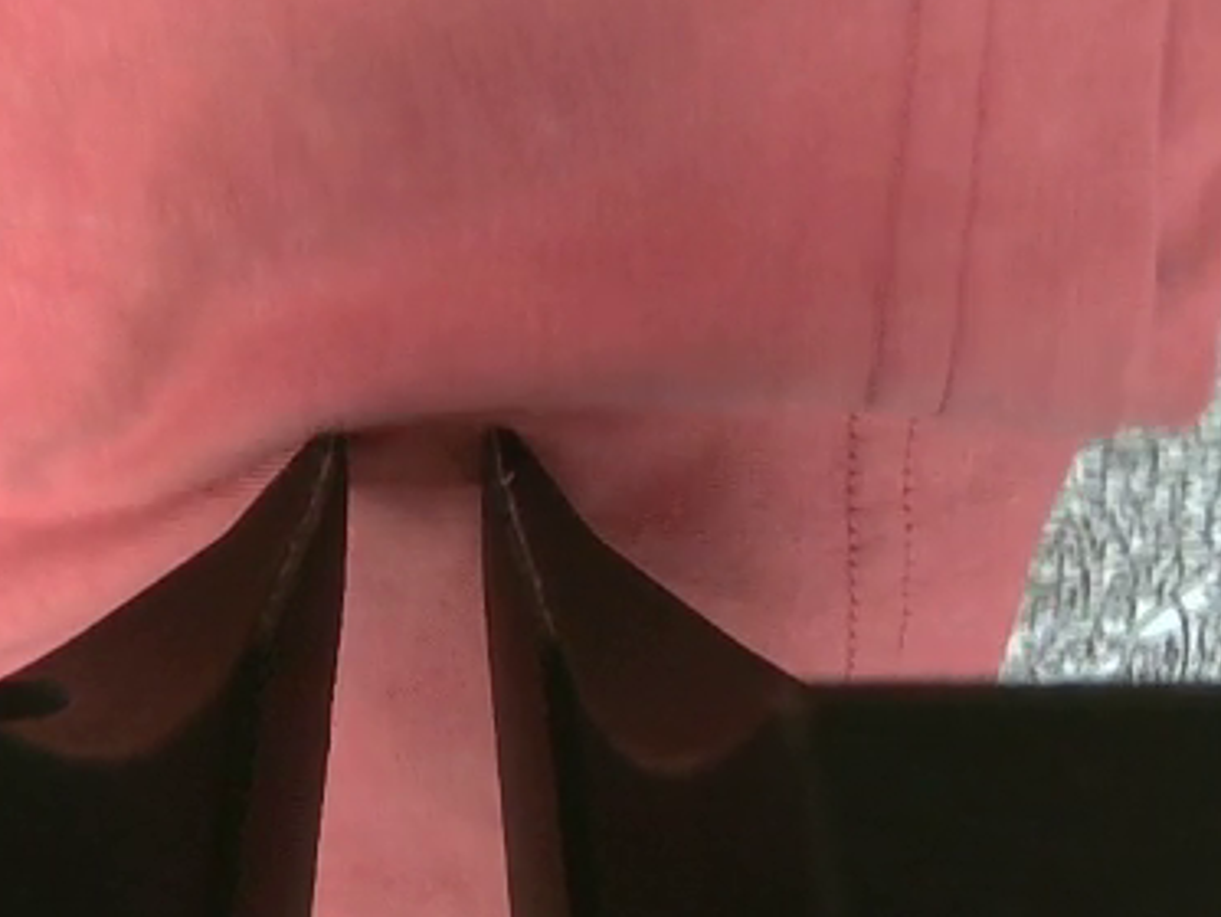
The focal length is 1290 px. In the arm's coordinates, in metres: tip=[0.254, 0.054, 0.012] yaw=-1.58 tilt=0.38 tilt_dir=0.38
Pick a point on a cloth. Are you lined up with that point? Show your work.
Cloth: pixel (63, 4)
Spot straight below the gripper: (415, 444)
Offset right in the image ≈ -0.036 m
Offset up in the image ≈ 0.051 m
Image right, in the arm's axes = (cos(yaw), sin(yaw)) = (cos(-1.58), sin(-1.58)) = (-0.009, -1.000)
Image up, in the arm's axes = (-sin(yaw), cos(yaw)) = (1.000, -0.009)
Move = offset right × image right + offset up × image up = -0.036 × (-0.009, -1.000) + 0.051 × (1.000, -0.009) = (0.051, 0.036) m
New position = tip + move = (0.254, 0.054) + (0.051, 0.036) = (0.305, 0.090) m
Distance to move = √(0.051² + 0.036²) = 0.062 m
Lined up (within 0.02 m)? 0.062 ≥ 0.02, so no
